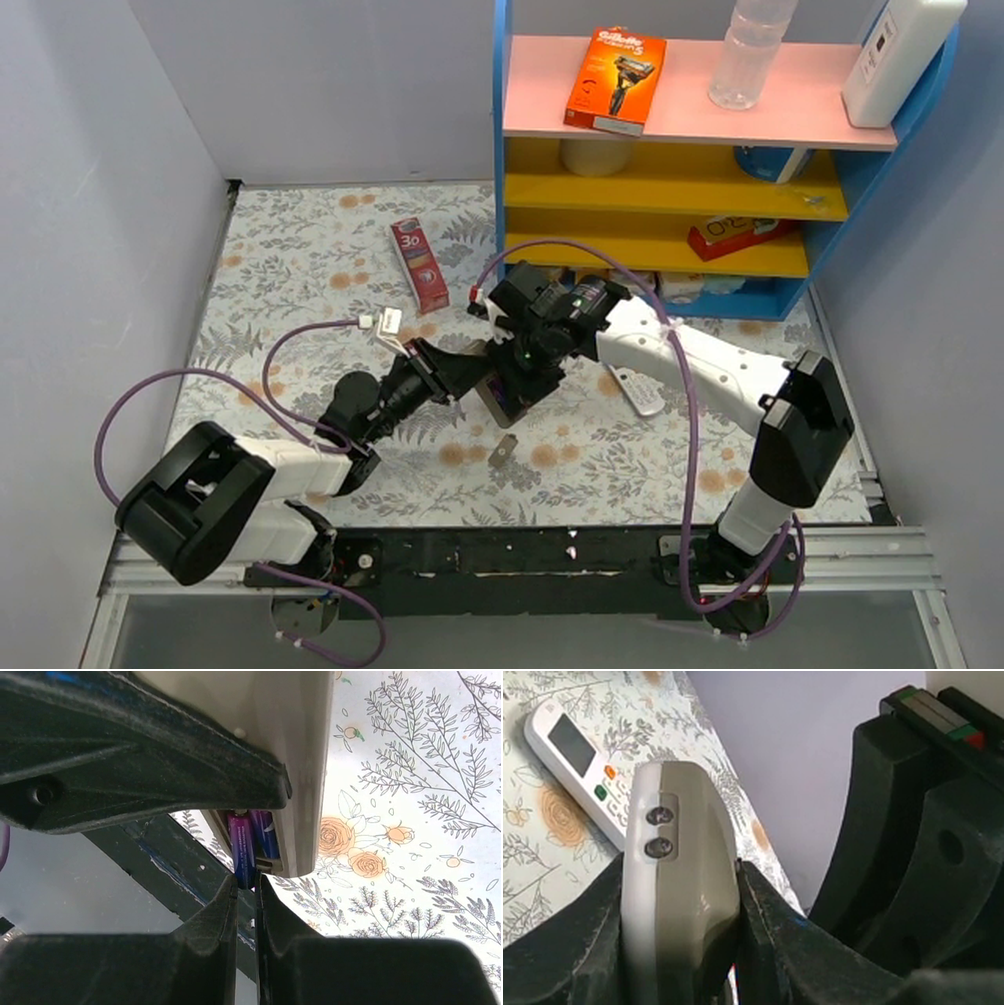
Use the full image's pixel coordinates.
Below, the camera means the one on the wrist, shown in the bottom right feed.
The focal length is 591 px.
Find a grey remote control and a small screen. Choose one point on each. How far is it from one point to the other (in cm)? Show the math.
Grey remote control: pixel (675, 886), depth ≈ 10.0 cm
Small screen: pixel (573, 754), depth ≈ 39.0 cm
Difference across the image ≈ 8.9 cm
Depth difference = 39.0 − 10.0 = 29.0 cm
Straight-line distance = √(difference across the image² + depth difference²) = √(8.9² + 29.0²) = 30.3 cm
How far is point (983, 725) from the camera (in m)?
0.14
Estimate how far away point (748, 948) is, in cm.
10.0
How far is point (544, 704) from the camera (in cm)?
38.5
